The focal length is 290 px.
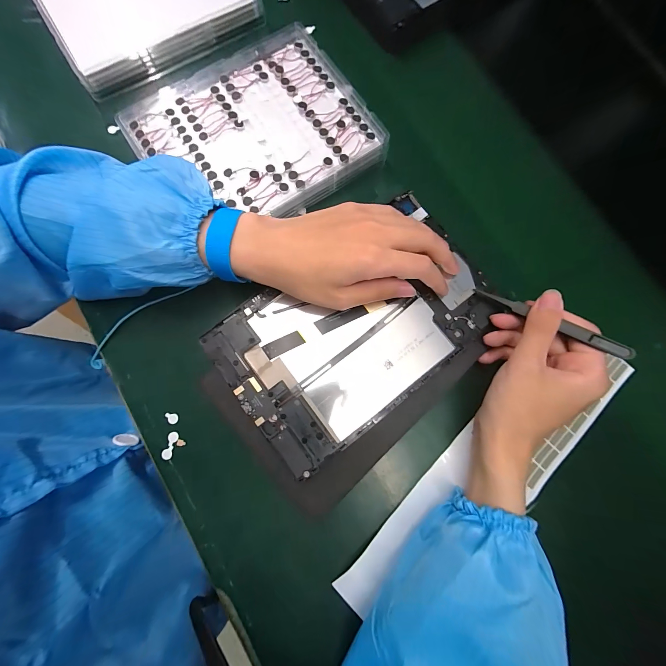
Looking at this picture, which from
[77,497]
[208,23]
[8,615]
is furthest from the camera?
[208,23]

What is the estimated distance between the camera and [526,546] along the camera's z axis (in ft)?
0.65

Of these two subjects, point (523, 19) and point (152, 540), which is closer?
point (152, 540)

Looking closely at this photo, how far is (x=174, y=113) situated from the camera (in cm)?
29.5

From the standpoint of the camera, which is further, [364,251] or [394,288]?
[394,288]

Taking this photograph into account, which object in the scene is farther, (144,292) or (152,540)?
(144,292)

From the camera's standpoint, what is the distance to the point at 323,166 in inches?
11.35

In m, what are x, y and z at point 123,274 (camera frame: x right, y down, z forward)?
(-0.156, -0.044, 0.219)

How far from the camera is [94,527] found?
7.98 inches

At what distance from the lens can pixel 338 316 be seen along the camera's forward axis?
263 millimetres

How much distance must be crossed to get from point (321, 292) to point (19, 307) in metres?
0.27

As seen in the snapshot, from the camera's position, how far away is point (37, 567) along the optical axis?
0.539 ft

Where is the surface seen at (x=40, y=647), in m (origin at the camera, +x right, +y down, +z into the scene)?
(-0.144, 0.154, 0.145)

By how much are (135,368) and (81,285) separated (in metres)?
0.09

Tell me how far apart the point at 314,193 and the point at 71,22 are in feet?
1.30

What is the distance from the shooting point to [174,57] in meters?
0.32

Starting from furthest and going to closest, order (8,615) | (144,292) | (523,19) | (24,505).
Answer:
1. (523,19)
2. (144,292)
3. (24,505)
4. (8,615)

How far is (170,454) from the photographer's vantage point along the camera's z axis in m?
0.26

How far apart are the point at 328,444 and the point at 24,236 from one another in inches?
11.25

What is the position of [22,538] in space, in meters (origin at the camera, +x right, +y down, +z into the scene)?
(-0.170, 0.112, 0.161)

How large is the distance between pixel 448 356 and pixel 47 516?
0.30 metres

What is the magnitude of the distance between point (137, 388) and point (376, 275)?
0.24m

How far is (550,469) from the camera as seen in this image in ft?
0.87
